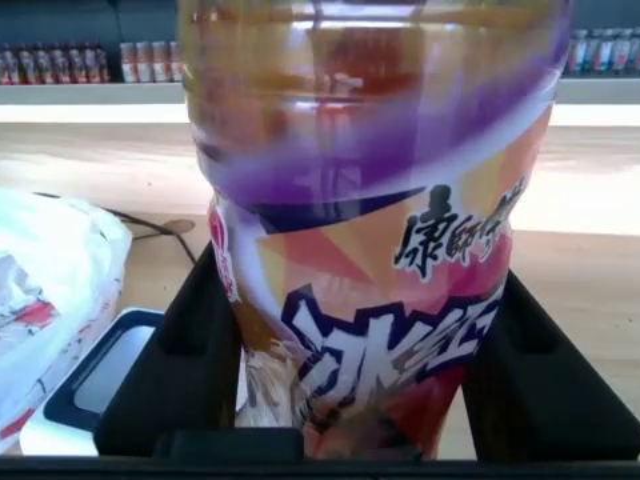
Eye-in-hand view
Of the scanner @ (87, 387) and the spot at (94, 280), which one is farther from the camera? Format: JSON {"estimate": "spot at (94, 280)"}
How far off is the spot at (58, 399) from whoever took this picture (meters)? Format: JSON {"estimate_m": 0.257}
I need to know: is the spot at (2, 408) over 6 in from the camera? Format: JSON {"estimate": true}
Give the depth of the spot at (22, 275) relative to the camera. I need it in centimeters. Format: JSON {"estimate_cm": 46.6}
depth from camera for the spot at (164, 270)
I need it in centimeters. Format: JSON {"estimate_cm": 50.2}
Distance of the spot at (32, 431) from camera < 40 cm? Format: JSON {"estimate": true}
